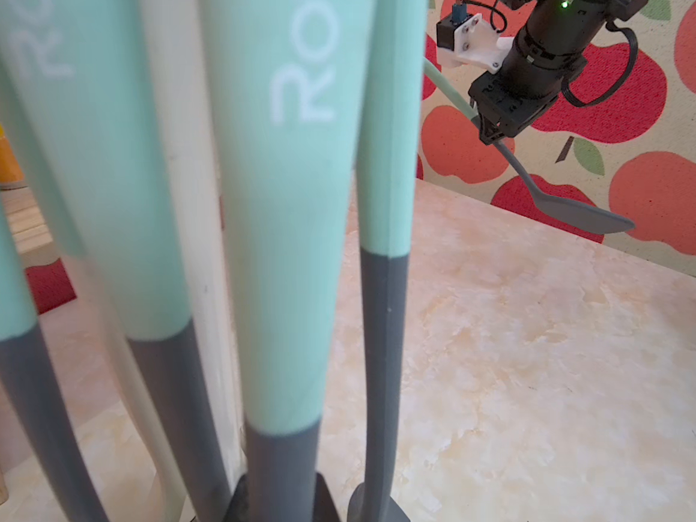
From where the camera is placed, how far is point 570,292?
0.581 meters

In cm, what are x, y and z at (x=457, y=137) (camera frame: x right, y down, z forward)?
(20.1, -22.3, 82.0)

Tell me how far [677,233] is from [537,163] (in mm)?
211

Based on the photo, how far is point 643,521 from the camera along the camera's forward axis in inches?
14.17

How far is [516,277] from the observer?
592mm

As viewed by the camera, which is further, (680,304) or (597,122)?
(597,122)

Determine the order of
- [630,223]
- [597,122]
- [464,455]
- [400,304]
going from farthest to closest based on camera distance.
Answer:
[597,122], [630,223], [464,455], [400,304]

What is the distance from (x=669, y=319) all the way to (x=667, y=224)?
0.191 metres

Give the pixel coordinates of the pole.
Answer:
(173, 160)

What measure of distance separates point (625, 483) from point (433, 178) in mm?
609

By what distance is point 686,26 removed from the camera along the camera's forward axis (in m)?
0.591

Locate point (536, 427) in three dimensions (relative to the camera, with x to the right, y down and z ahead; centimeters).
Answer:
(17.2, 14.6, 41.5)

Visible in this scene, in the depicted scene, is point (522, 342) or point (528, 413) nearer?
point (528, 413)

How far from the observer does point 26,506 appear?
0.295 meters

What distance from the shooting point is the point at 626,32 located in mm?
451

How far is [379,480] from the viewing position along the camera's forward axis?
4.40 inches

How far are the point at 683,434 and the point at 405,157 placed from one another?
493 mm

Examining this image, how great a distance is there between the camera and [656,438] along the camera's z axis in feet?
1.383
